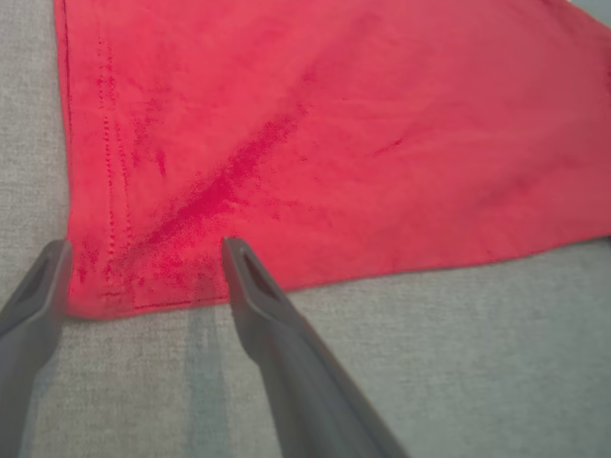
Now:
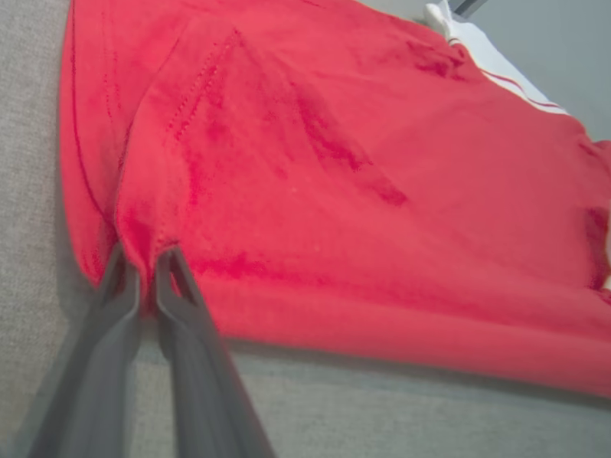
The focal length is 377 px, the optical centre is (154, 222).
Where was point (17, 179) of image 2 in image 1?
out of view
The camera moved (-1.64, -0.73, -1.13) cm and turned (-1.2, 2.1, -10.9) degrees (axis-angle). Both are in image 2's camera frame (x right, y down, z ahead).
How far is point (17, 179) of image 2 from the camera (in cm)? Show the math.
Same point in image 1: out of view, so can't triangulate
Depth ≈ 12.6 cm
